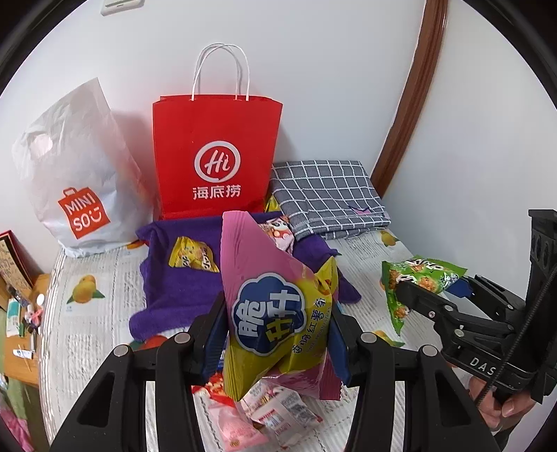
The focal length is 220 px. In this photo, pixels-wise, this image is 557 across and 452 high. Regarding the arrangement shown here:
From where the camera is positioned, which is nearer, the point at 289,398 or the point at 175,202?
the point at 289,398

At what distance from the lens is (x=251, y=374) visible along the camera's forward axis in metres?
0.082

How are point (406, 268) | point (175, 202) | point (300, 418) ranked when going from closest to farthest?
point (406, 268)
point (300, 418)
point (175, 202)

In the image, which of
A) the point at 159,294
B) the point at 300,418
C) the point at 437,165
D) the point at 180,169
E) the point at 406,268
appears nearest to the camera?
the point at 406,268

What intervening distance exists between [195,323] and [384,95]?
0.719 m

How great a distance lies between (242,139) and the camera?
1.175ft

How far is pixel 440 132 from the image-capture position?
18.82 inches

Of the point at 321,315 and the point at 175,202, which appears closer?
the point at 321,315

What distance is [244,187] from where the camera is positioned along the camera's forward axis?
42.7cm

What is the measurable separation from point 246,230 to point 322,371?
87 mm

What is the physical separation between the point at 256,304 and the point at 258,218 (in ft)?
1.259

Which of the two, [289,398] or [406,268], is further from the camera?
[289,398]

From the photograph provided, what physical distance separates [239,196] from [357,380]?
40.9cm

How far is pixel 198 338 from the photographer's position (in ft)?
0.238

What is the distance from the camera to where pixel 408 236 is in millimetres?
668

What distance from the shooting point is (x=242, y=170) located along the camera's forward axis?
399 mm

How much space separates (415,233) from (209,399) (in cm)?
74.1

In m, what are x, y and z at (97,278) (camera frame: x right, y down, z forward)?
(-0.335, 0.090, 0.286)

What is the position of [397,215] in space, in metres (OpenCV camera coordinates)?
(0.432, -0.046, 0.699)

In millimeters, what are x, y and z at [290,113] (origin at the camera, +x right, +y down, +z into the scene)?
(29, -273, 473)

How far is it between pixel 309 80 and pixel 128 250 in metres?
0.547

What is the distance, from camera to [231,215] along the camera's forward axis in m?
0.114

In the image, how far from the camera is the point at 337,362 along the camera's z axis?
7.4 centimetres
